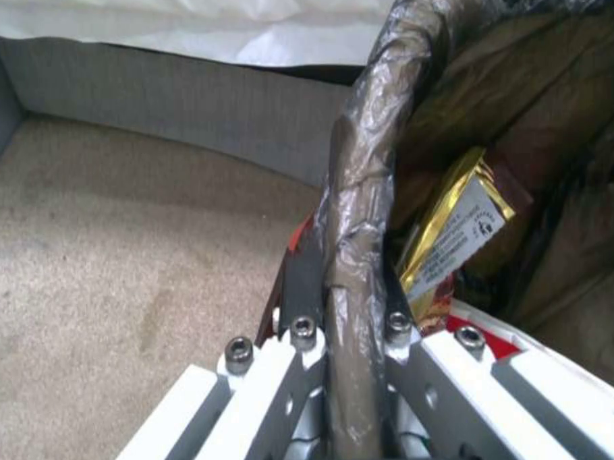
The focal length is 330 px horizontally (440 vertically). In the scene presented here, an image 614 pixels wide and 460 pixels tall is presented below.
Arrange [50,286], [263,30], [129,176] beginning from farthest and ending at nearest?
[129,176] → [50,286] → [263,30]

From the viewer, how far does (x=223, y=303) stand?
18.04 inches

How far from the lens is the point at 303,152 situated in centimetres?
55.4

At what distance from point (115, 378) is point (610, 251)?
1.542 ft

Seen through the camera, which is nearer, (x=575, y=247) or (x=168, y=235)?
(x=575, y=247)

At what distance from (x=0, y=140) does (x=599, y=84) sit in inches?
27.83

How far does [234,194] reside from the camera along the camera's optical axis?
22.09 inches

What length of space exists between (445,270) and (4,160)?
2.101ft

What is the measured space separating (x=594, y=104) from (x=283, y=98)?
0.392 metres

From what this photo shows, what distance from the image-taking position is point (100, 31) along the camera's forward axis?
1.170 ft

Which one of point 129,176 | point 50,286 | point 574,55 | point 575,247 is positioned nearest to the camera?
point 574,55

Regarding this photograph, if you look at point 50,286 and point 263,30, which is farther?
point 50,286

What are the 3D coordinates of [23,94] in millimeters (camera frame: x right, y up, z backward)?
(-462, 165, -524)

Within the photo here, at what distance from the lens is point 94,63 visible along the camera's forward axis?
0.499 m

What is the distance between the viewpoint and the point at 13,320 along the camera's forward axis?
390 millimetres

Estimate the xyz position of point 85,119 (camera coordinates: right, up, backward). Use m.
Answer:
(-0.387, 0.145, -0.564)

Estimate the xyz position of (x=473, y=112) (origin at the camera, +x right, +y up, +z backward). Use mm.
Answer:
(88, 47, -175)

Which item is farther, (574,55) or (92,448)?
(92,448)

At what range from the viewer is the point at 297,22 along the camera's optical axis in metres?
0.310

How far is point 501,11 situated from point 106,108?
23.51 inches

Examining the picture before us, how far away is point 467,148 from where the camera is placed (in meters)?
0.198

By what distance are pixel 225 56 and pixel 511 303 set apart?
1.061 ft

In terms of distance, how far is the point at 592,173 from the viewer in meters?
0.200
